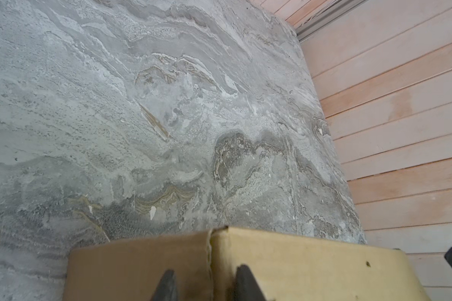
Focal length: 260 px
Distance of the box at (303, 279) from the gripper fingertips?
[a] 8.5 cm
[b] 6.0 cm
[b] 6.0 cm
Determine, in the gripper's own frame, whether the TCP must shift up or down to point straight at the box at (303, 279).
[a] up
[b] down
[b] down
